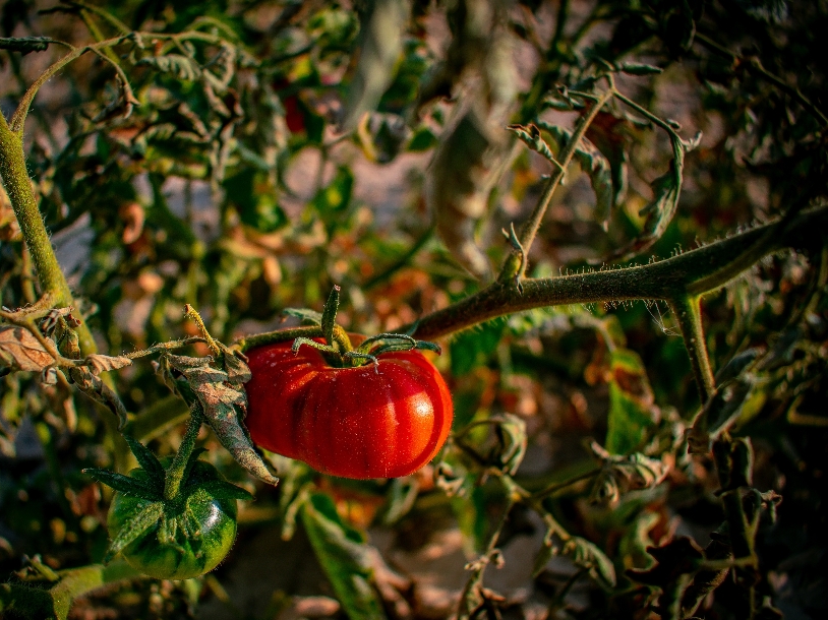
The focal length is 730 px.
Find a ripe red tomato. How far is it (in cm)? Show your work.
Location: (349, 410)
Endpoints: (249, 397), (451, 424)
Span in the image = √((451 - 249)² + (424 - 397)²) = 204 px
Actual span ≈ 7.3 cm
Distance = focal length × actual span / span in the image = 730 × 7.3 / 204 = 26.1 cm
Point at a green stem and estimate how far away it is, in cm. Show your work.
Location: (548, 191)
Endpoints: (504, 281), (611, 85)
Span in the image = √((611 - 504)² + (281 - 85)²) = 223 px
Actual span ≈ 8.3 cm
Distance = focal length × actual span / span in the image = 730 × 8.3 / 223 = 27.2 cm
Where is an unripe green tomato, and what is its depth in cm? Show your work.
Location: (191, 532)
Endpoints: (122, 553), (237, 504)
Span in the image = √((237 - 122)² + (553 - 504)²) = 125 px
Actual span ≈ 4.4 cm
Distance = focal length × actual span / span in the image = 730 × 4.4 / 125 = 25.7 cm
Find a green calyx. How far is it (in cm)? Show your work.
Location: (167, 490)
Endpoints: (106, 553), (208, 463)
Span in the image = √((208 - 106)² + (553 - 463)²) = 136 px
Actual span ≈ 4.8 cm
Distance = focal length × actual span / span in the image = 730 × 4.8 / 136 = 25.8 cm
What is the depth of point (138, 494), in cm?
25.8
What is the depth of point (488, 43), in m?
0.231
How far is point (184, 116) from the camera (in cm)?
34.4
